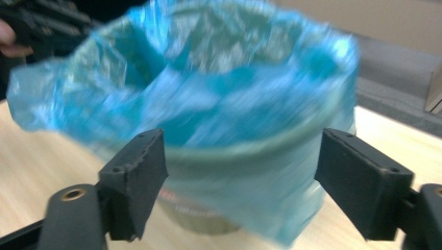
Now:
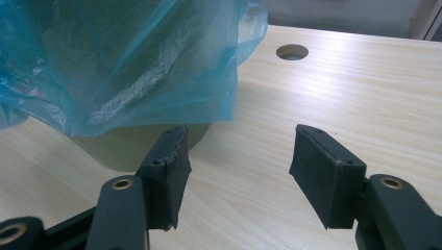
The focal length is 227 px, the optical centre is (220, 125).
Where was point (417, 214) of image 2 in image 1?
on the gripper
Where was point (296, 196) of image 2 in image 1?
out of view
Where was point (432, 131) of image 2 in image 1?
out of view
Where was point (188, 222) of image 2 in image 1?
out of view
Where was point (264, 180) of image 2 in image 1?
out of view
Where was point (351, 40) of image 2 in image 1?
[396, 129]
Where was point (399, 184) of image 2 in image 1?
on the gripper
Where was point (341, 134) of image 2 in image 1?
hidden
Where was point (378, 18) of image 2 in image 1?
[401, 65]
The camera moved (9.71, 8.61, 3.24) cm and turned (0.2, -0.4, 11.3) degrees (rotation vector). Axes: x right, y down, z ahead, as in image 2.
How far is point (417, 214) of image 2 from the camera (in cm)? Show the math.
Same point in image 1: it moves with the camera, so can't triangulate
Estimated depth: about 5.4 cm
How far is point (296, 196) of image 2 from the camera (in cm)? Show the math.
Same point in image 1: out of view, so can't triangulate
Estimated depth: about 20.3 cm
